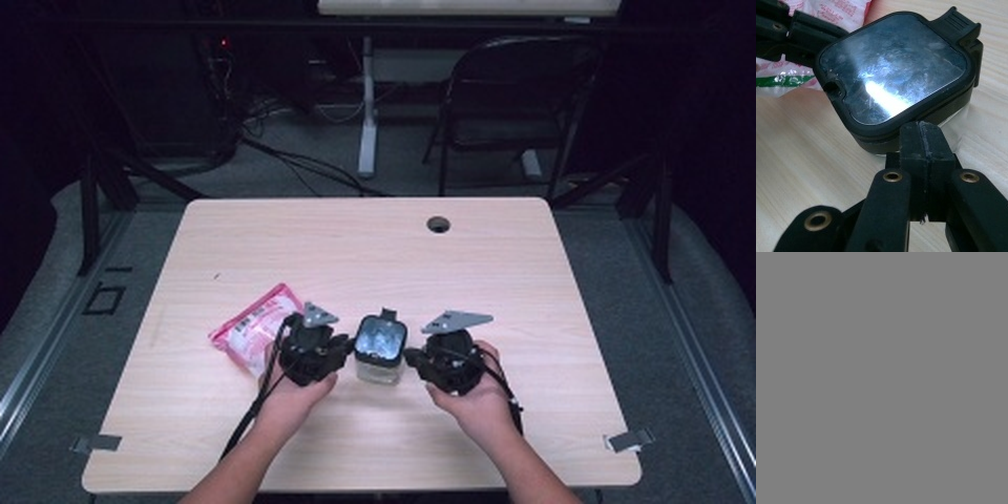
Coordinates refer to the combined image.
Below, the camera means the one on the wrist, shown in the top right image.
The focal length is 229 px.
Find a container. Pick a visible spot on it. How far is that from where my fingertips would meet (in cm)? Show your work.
Where the fingertips would meet: pixel (916, 139), depth: about 11.2 cm
Container: pixel (897, 68), depth: about 11.9 cm
Forward = object depth - fingertip depth = 11.9 - 11.2 = 0.7 cm
Right of the fingertips: about -0.9 cm
Down from the fingertips: about -3.6 cm
Total distance = sqrt(forward^2 + right^2 + down^2) = sqrt(0.7^2 + (-0.9)^2 + (-3.6)^2) = 3.8 cm
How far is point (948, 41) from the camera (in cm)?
12.3
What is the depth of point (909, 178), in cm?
6.8
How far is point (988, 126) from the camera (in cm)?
19.0
